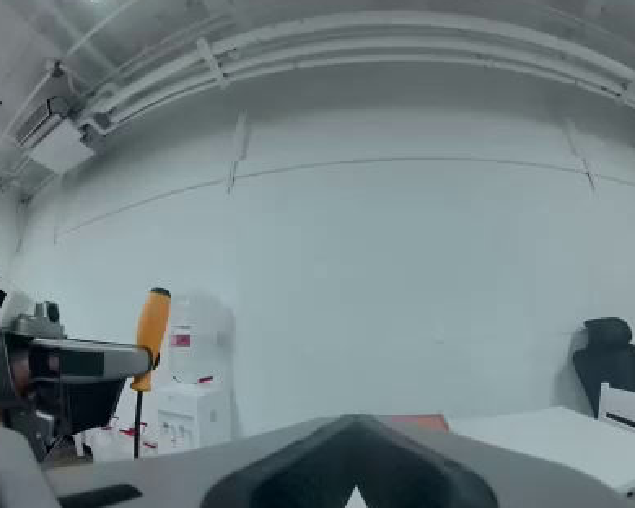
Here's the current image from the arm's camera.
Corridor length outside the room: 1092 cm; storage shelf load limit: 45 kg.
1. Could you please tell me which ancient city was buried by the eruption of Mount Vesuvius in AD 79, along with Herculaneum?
The city of Pompeii was buried by that eruption.
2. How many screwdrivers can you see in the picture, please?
There is one screwdriver.
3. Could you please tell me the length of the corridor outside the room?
1092 cm
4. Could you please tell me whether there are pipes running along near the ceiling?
Yes, there are.
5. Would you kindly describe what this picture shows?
A wide-angle view of a white-walled room shows a gripper at the left holding an orange-handled screwdriver, with a water dispenser behind it, a white table and a dark chair at the right, and pipes overhead.
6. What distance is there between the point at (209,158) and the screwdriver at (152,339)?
1946mm
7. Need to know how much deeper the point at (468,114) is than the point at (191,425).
501mm
